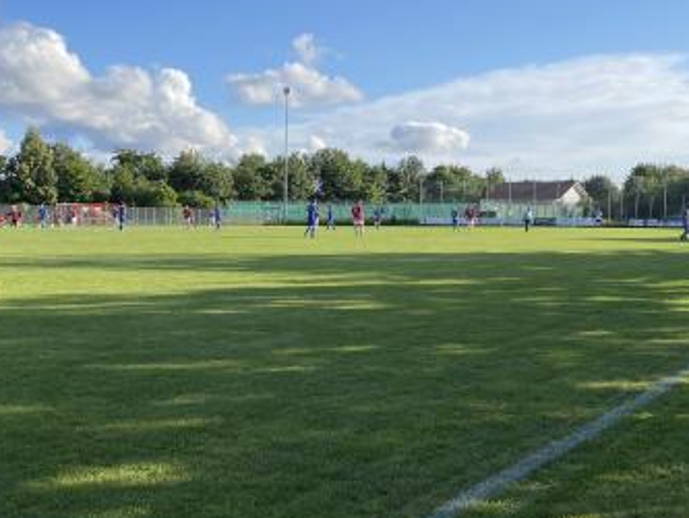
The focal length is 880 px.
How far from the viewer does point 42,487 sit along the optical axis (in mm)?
5120

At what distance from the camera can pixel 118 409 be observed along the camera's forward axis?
23.5ft

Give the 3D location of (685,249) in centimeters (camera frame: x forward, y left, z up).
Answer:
(3626, -1367, 33)

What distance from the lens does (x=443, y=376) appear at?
8831 millimetres

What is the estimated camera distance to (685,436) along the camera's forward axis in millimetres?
6653

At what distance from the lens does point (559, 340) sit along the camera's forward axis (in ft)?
36.8

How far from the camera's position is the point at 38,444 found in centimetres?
606

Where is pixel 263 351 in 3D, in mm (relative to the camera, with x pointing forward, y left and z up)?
(10118, 937, -1070)

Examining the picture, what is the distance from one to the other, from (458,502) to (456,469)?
66cm

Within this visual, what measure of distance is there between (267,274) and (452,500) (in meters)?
16.8

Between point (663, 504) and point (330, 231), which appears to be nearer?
point (663, 504)

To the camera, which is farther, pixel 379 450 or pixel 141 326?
pixel 141 326

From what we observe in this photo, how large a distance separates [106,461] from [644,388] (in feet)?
16.8

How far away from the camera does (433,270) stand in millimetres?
23257

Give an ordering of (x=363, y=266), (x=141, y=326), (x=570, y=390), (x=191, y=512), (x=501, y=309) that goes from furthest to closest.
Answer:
(x=363, y=266) → (x=501, y=309) → (x=141, y=326) → (x=570, y=390) → (x=191, y=512)

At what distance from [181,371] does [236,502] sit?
4017 mm

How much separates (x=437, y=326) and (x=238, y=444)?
21.8 feet

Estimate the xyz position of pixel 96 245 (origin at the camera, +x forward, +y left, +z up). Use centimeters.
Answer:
(3666, 1046, 56)

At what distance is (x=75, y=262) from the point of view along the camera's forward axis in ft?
82.9

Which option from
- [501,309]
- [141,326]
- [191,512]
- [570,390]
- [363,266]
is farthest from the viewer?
[363,266]

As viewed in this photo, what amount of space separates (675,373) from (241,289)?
10145 mm

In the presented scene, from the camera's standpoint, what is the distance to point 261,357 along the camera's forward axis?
31.9ft

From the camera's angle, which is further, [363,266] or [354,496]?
[363,266]
